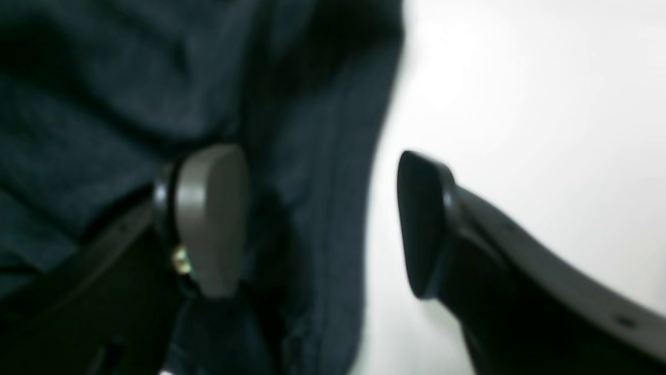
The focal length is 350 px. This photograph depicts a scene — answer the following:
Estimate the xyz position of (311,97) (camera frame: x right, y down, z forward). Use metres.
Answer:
(-0.008, -0.033, 0.131)

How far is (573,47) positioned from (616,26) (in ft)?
0.07

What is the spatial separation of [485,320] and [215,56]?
0.404 ft

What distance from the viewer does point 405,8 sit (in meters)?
0.14

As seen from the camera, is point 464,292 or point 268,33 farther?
point 268,33

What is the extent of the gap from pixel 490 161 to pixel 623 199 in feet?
0.25

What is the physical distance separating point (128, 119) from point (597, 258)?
0.22 meters

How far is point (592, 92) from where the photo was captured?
0.536 ft

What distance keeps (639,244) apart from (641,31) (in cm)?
10.2

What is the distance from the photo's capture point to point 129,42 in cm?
13.1

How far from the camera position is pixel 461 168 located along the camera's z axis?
0.519 feet

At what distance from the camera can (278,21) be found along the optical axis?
5.30 inches

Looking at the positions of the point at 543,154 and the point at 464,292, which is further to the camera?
the point at 543,154

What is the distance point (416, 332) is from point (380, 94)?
10.9cm

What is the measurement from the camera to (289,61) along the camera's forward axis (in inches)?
5.22

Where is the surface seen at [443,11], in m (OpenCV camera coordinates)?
(0.044, -0.071, 0.146)

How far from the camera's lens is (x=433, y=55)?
0.486 feet

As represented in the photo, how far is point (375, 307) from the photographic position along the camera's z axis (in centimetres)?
15.7

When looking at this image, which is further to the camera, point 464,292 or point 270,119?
point 270,119

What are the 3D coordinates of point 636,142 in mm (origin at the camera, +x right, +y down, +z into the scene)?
(143, -21, 172)

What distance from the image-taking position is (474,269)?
2.97 inches
